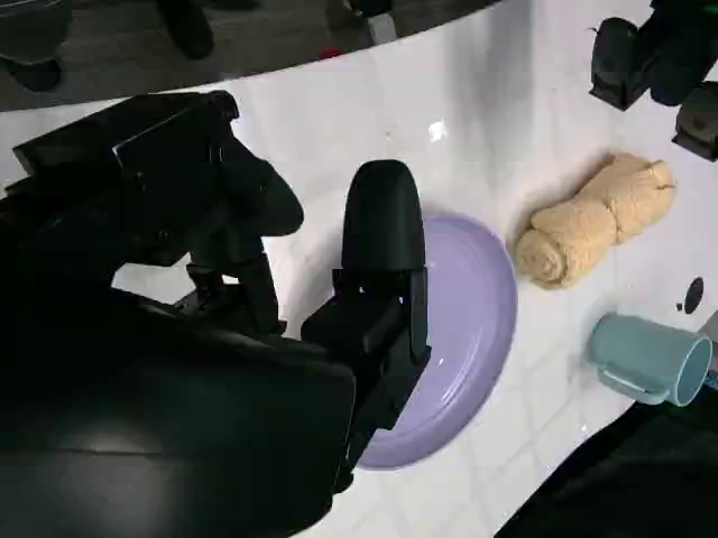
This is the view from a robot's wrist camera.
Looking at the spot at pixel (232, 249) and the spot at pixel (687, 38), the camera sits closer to the spot at pixel (232, 249).
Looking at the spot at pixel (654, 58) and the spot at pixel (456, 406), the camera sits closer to the spot at pixel (654, 58).
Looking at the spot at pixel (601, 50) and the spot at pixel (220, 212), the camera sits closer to the spot at pixel (220, 212).
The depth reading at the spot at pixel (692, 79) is 25 cm.
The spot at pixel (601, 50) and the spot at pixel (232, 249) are 26 cm apart.
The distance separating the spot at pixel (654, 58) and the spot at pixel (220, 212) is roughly 28 cm.
